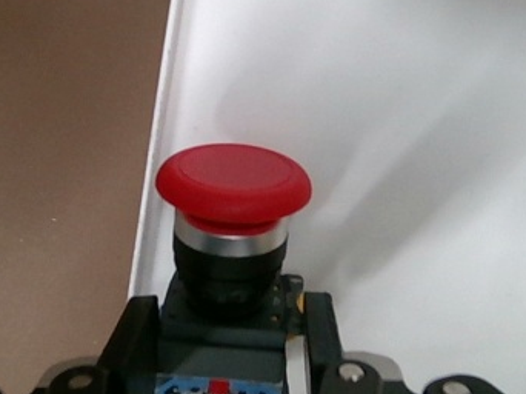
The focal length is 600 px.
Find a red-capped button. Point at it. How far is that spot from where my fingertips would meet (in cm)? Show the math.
Where the fingertips would meet: pixel (228, 325), depth ≈ 16.4 cm
Red-capped button: pixel (231, 190), depth ≈ 13.6 cm
Ahead = object depth - fingertip depth = 13.6 - 16.4 = -2.8 cm
Right of the fingertips ≈ 0.2 cm
Down from the fingertips ≈ -4.1 cm
Straight-line distance = √(ahead² + right² + down²) = √((-2.8)² + 0.2² + (-4.1)²) = 5.0 cm
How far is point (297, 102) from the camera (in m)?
0.165
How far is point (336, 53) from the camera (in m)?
0.162
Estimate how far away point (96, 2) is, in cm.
31.0
